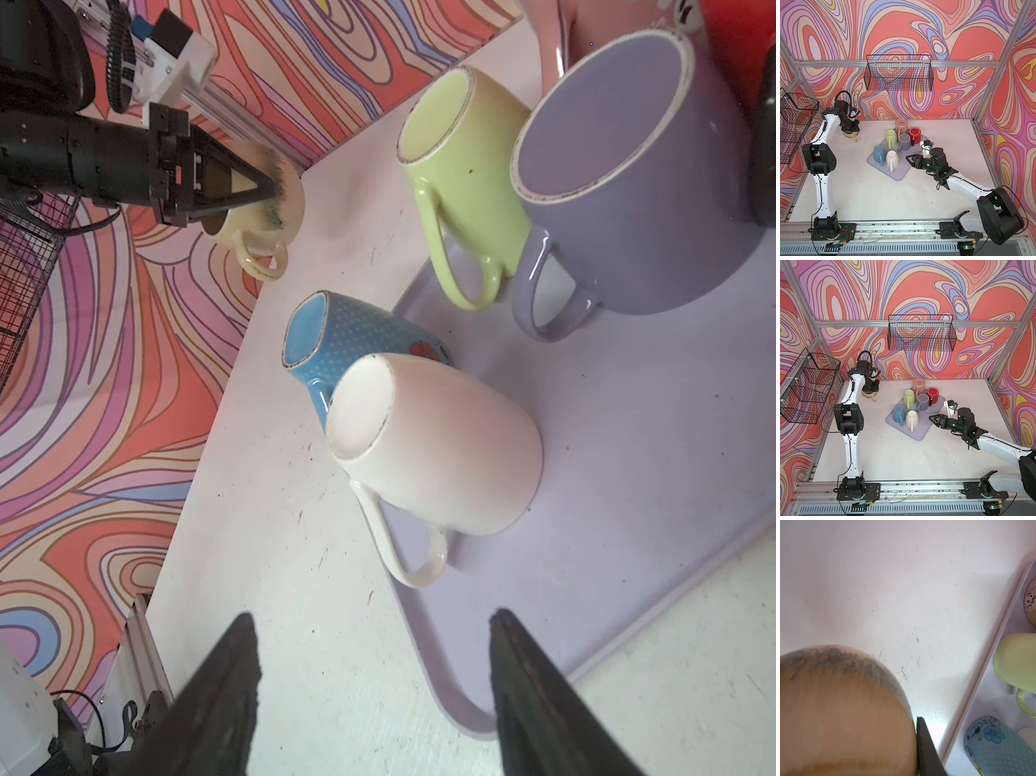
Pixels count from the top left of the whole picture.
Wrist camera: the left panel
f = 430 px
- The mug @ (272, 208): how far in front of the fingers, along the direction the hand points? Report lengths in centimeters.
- roughly 38.1 centimeters
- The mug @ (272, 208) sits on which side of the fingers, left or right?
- left
